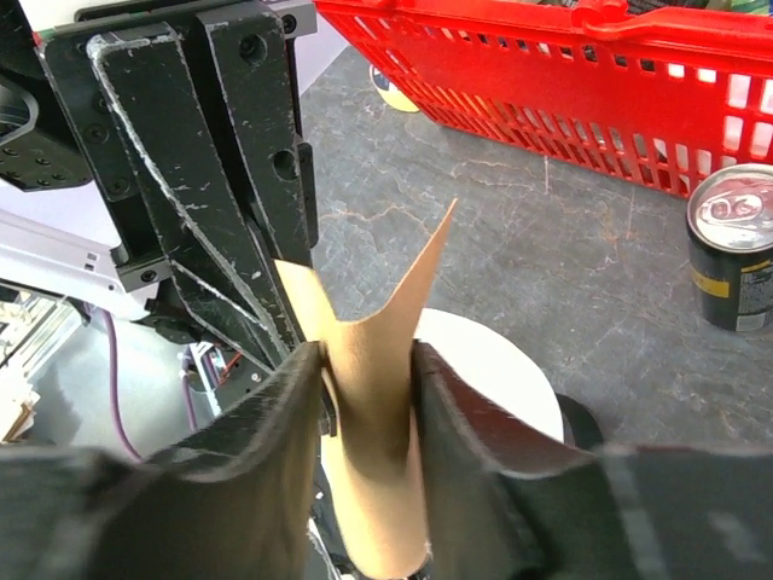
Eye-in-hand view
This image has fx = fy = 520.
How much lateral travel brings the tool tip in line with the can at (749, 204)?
21 centimeters right

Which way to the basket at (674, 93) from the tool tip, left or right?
right

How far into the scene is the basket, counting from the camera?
about 29 centimeters

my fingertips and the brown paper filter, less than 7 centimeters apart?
yes

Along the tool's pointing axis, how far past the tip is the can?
about 13 centimeters

